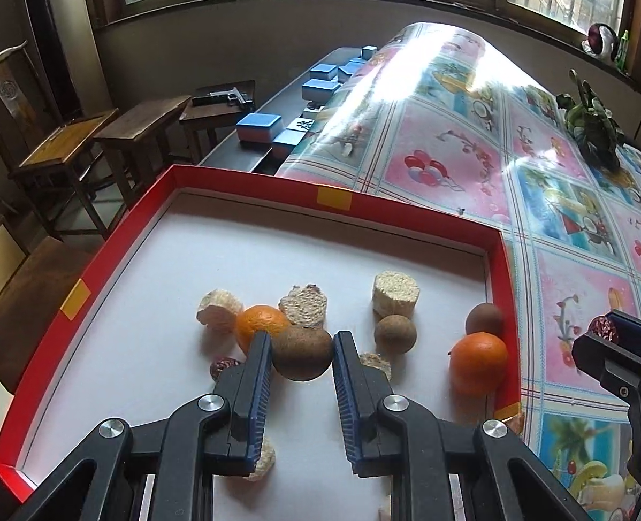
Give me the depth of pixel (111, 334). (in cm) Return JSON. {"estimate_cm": 17.5}
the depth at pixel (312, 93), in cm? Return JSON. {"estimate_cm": 36.5}
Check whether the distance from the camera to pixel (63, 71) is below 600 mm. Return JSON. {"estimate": false}
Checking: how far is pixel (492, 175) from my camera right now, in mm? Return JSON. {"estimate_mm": 314}
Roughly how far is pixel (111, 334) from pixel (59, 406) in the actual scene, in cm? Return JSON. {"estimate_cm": 6.1}
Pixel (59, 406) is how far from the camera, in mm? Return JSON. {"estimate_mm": 139}
